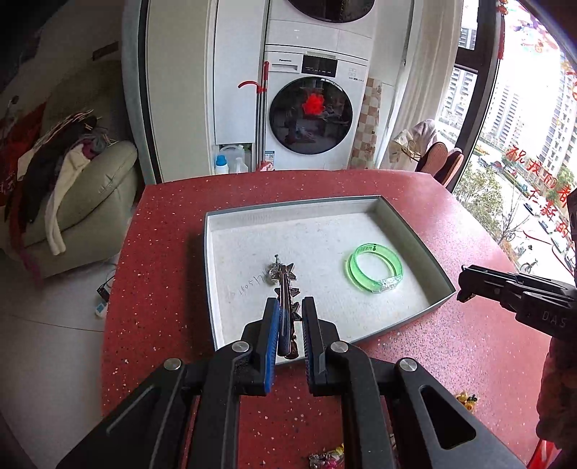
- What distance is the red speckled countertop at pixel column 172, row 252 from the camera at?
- roughly 28.0cm
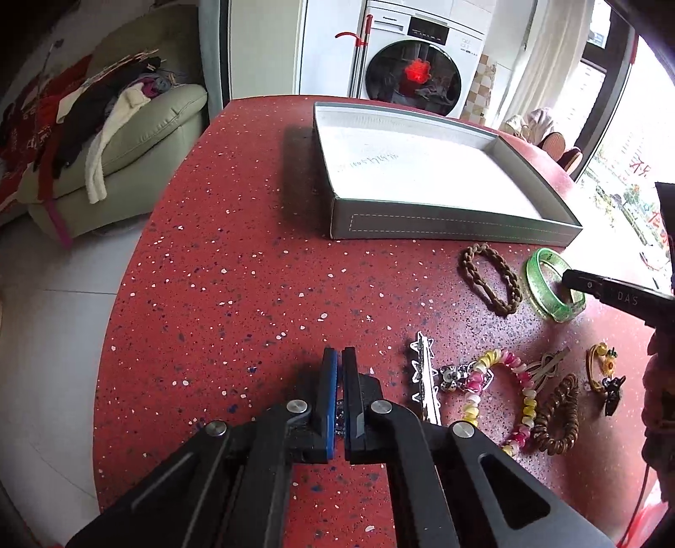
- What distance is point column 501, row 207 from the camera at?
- roughly 23.2cm
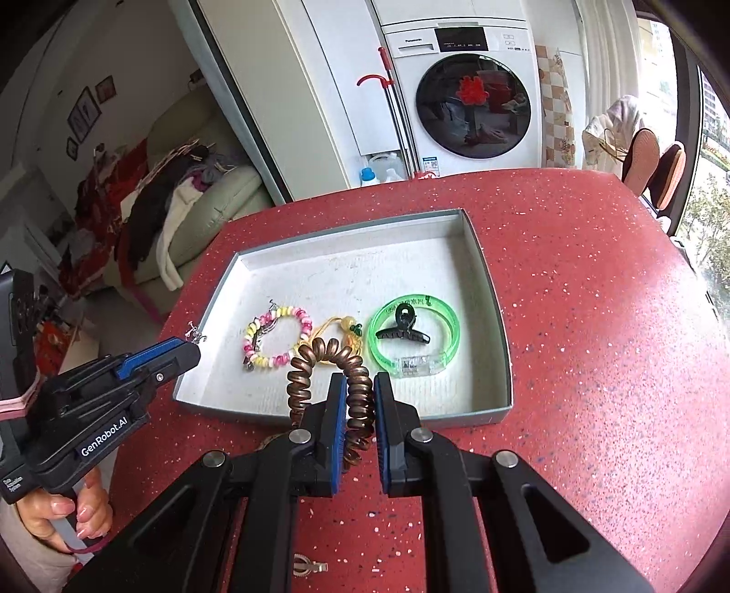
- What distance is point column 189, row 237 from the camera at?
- roughly 85.9cm
